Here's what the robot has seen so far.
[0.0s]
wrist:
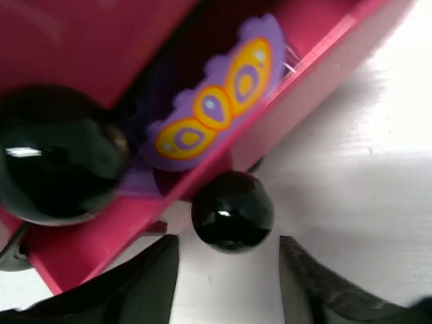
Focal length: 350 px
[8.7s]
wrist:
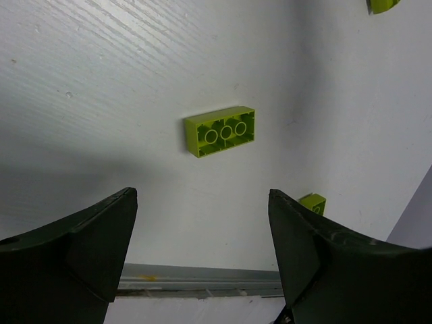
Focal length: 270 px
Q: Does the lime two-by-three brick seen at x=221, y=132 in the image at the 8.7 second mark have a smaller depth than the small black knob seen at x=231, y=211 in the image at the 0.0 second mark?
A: nope
